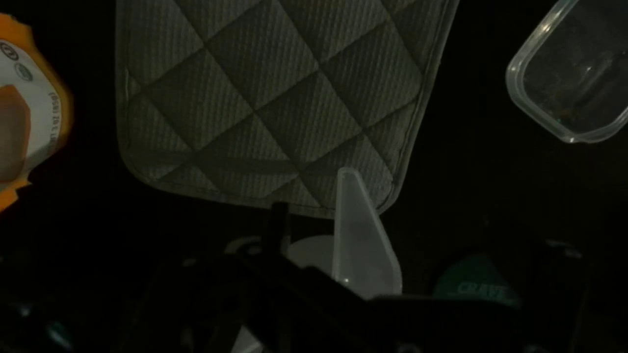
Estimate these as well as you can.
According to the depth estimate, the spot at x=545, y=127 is 244 mm from the camera.
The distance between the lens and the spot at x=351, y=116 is 247 mm.
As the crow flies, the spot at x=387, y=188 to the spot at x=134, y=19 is 202 mm.
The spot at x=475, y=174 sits 277 mm from the camera.
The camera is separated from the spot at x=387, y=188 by 266 mm.
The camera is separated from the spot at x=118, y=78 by 238 mm.
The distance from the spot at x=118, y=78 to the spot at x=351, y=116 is 156 mm.
